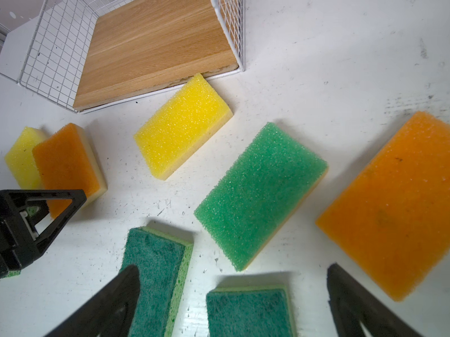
<question>Stitching this image onto the left end of a panorama, would the orange sponge at 428,187 sit nearer the stitch line than the far edge? Return JSON.</question>
<answer>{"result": "yes"}</answer>
<question>Seen from the wrist camera, if the arm fetches the orange sponge at 428,187 and brings it back to the gripper's starting point, is the trip out a move to the left? Return JSON.</question>
<answer>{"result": "no"}</answer>
<question>With pixel rows counted downward from the top edge, which has the smaller row number, the orange sponge at 428,187 or the dark green sponge at 246,311? Return JSON.</question>
<answer>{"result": "the orange sponge"}</answer>
